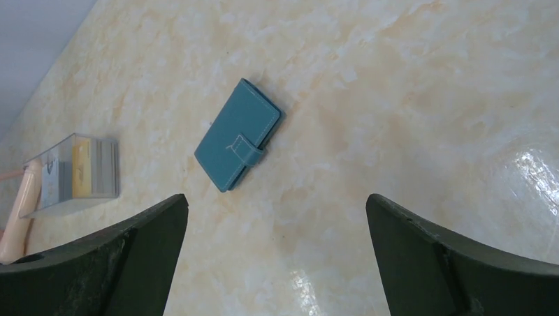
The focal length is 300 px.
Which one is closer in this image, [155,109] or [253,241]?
[253,241]

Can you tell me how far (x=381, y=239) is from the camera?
0.127 meters

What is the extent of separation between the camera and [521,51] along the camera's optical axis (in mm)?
208

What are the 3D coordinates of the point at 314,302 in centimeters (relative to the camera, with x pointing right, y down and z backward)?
(3.2, 13.1, -27.2)

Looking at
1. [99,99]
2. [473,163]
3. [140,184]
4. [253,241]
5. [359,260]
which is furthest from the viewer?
[99,99]

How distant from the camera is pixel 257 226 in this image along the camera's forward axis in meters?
0.316

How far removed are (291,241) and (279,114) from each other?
12.3cm

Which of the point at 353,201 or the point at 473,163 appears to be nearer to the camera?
the point at 473,163

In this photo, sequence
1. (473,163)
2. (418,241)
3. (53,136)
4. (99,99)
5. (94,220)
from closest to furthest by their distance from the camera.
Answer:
(418,241) < (473,163) < (94,220) < (99,99) < (53,136)

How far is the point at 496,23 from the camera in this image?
21.8 centimetres

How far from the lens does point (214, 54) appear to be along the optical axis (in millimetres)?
380

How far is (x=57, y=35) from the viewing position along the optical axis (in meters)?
0.615

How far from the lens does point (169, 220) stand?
12.3 cm

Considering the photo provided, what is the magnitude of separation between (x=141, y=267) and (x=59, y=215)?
578mm

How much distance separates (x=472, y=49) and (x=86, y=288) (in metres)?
0.271

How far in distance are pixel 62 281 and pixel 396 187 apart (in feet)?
0.752

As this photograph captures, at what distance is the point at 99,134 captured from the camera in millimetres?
514

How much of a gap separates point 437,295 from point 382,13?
0.254m

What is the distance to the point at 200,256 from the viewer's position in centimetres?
35.6

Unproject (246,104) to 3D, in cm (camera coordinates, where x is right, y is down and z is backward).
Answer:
(-3.4, -5.5, -31.2)

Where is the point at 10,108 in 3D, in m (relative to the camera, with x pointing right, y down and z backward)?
(-0.643, -0.118, -0.723)

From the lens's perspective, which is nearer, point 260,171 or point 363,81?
point 363,81

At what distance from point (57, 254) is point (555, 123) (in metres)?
0.270
